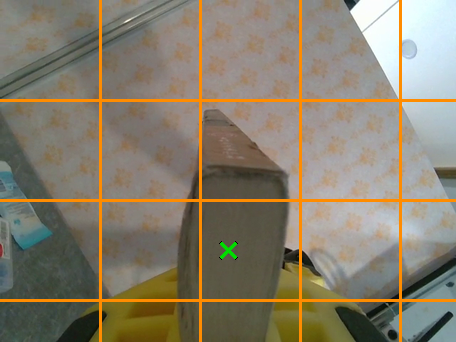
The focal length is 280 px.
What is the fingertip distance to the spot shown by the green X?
about 48 millimeters

